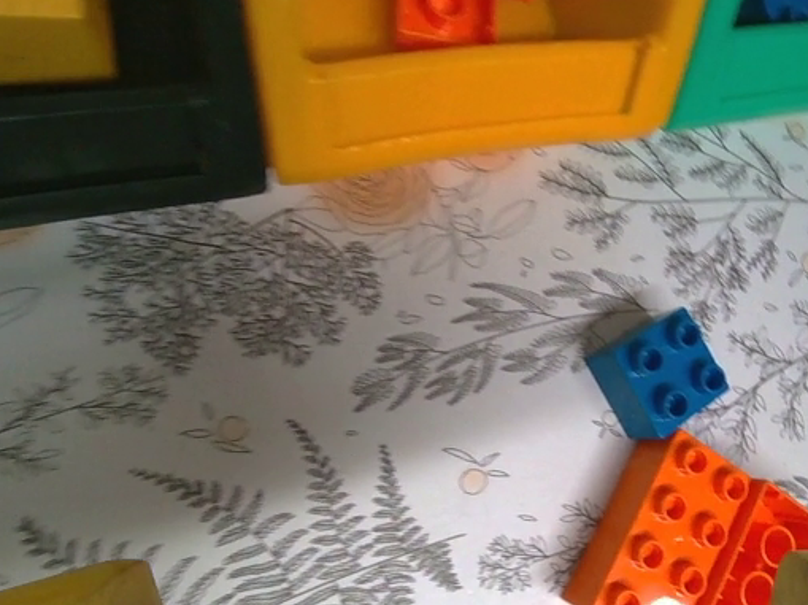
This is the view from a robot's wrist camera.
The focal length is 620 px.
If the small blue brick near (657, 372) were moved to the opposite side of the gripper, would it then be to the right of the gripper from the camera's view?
no
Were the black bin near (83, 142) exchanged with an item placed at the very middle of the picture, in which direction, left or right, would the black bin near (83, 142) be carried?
right
